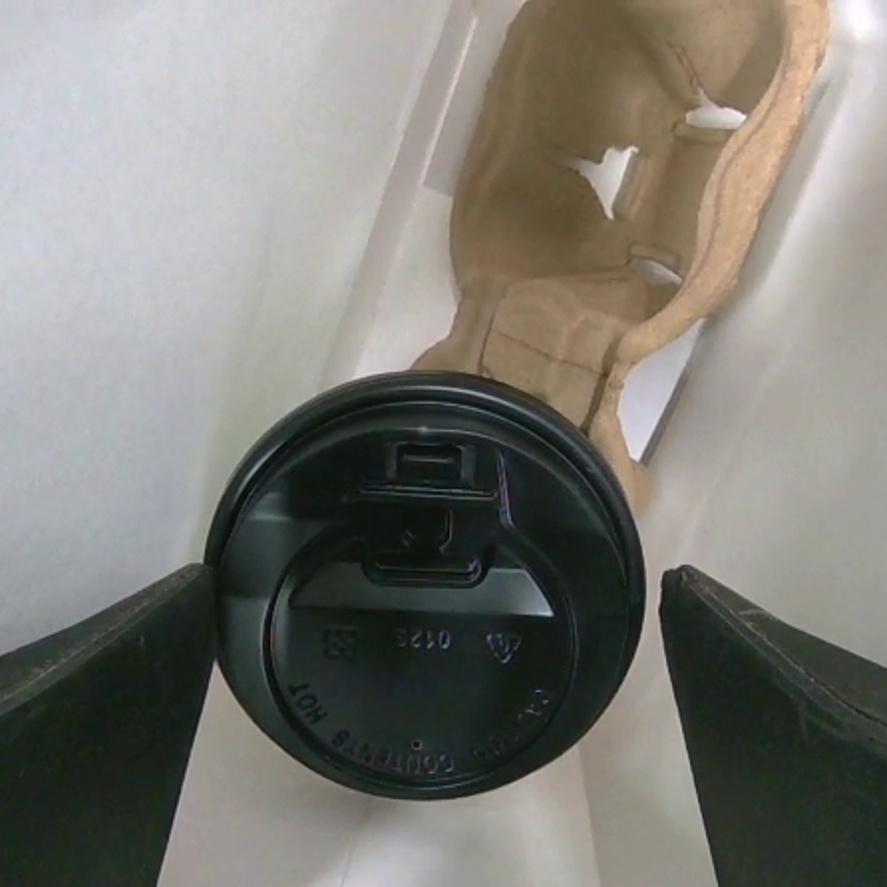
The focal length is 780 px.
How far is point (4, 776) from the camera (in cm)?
8.0
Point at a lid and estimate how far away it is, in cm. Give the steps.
Pixel: (424, 545)
Edges: (219, 610), (642, 558)
Apparent size = √((642 - 219)² + (610 - 558)²) = 426 px
Physical size ≈ 7.8 cm
Depth = focal length × physical size / apparent size = 780 × 7.8 / 426 = 14.3 cm
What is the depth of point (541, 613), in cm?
14.3
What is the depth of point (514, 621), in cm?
14.3
